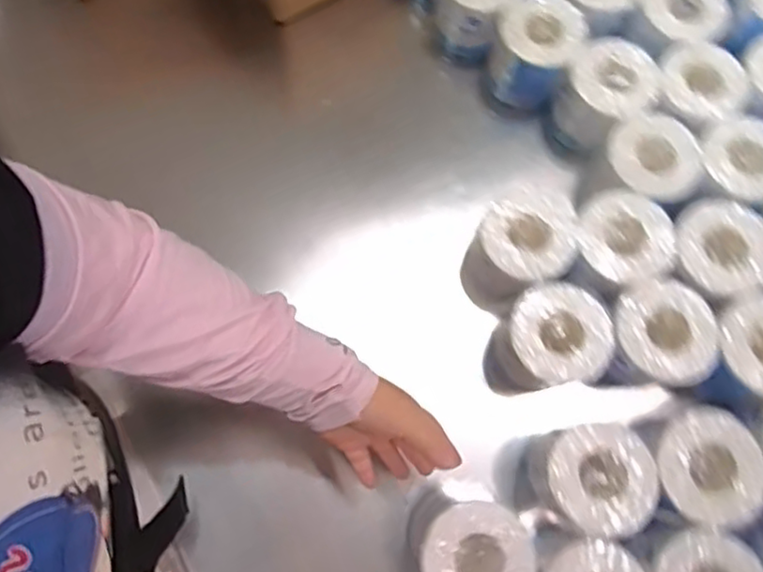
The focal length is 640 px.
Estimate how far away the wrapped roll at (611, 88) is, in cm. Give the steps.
Opposite edges: (550, 131), (649, 55)
True size: about 15.4 cm
Apparent size = sqrt((649 - 550)^2 + (131 - 55)^2) = 125 px
Depth = focal length * true size / apparent size = 640 * 15.4 / 125 = 78.8 cm
